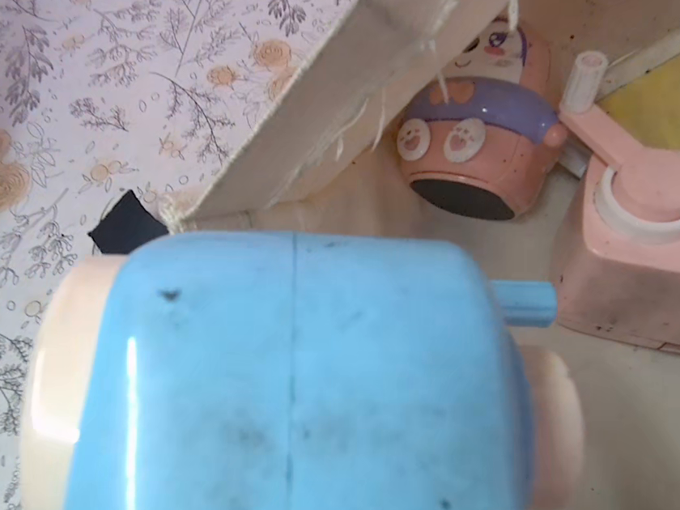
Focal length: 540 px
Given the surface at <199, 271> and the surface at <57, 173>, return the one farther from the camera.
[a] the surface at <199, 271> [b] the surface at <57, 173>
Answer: b
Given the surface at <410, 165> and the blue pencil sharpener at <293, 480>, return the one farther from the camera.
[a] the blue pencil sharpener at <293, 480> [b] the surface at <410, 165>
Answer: b
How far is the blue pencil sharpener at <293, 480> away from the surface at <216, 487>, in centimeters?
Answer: 0.9 centimeters
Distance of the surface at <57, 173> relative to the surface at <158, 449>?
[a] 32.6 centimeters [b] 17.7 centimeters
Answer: a
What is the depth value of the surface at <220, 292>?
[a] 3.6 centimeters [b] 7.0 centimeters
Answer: b
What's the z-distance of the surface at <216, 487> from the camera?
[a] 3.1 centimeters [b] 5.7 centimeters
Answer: b
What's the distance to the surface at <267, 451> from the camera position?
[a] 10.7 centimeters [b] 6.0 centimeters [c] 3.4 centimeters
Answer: b
